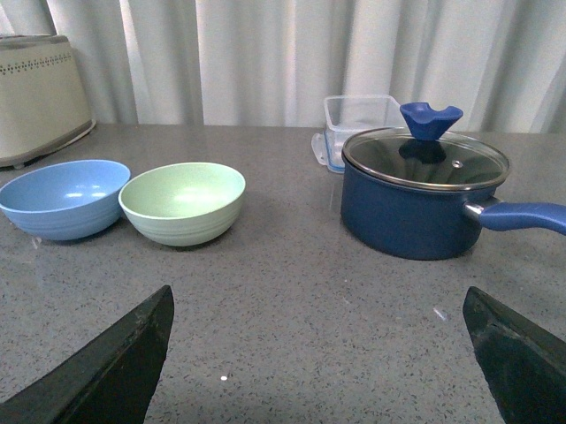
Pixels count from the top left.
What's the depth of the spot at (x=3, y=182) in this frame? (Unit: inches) About 21.1 inches
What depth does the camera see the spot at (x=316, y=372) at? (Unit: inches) About 10.0 inches
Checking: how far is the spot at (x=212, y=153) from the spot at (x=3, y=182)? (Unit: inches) About 12.8 inches
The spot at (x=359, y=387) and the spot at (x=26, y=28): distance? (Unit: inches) About 34.1 inches
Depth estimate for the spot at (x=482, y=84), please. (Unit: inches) About 28.1 inches
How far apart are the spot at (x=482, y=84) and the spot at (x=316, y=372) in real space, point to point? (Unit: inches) About 28.0 inches
